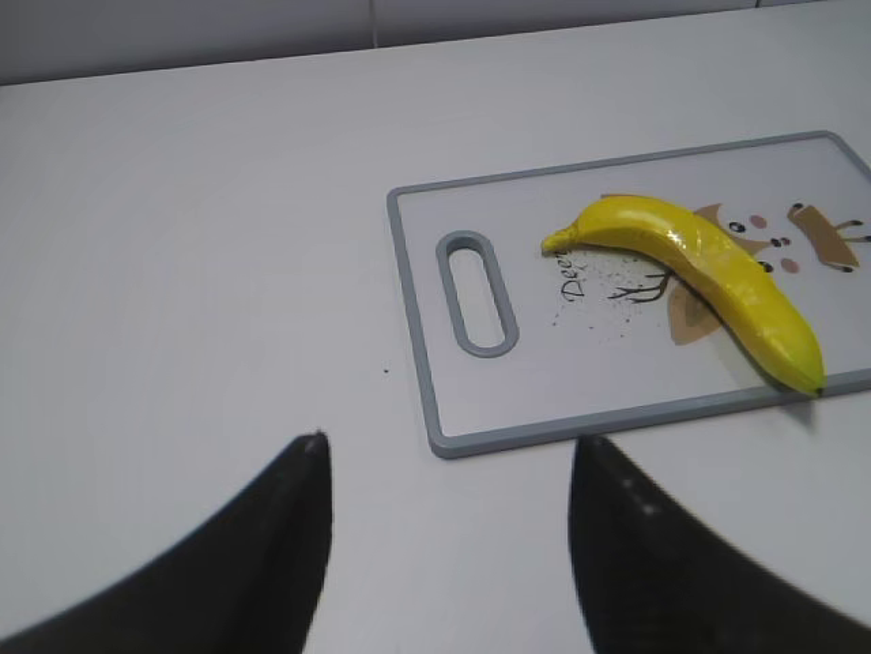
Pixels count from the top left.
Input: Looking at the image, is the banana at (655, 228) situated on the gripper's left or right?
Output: right
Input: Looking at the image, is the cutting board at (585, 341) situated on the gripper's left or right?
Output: right
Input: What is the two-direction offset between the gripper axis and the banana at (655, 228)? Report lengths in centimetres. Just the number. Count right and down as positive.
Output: [13.6, 3.2]
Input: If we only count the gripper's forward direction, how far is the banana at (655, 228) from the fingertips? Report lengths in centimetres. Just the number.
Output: 32.6
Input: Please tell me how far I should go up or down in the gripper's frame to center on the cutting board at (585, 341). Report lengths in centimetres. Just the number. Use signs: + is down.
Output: 9.2
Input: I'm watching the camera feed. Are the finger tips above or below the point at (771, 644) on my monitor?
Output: above
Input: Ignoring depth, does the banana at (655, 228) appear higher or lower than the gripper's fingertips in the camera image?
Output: higher
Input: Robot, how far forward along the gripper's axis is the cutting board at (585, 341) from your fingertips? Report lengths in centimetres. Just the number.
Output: 28.1
